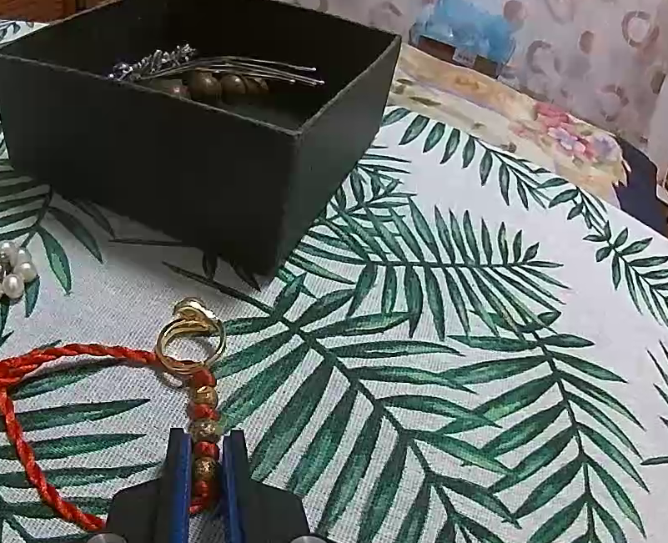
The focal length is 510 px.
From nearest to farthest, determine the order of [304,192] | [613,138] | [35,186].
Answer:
1. [304,192]
2. [35,186]
3. [613,138]

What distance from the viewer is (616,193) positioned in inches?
40.61

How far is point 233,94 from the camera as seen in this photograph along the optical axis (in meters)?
0.20

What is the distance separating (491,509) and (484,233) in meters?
0.12

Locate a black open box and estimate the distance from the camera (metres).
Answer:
[193, 127], 0.141 metres

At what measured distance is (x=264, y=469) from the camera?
0.12 meters

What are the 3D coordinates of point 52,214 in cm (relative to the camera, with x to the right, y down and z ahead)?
(-10.4, -2.3, 17.2)

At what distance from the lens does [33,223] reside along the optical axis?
167 mm

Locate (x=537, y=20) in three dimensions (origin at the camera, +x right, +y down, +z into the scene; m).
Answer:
(0.822, -0.942, 1.683)

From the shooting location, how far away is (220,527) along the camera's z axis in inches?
4.35

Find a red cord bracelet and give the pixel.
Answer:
(41, 418)

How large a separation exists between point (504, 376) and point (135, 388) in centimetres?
11.9

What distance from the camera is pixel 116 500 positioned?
0.09m

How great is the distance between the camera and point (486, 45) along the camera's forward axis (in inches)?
67.90

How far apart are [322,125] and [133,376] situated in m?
0.09

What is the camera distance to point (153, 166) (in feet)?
0.51

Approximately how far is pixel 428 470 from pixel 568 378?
7.4 cm

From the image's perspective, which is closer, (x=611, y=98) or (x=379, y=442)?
(x=379, y=442)

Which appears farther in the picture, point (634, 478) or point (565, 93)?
point (565, 93)
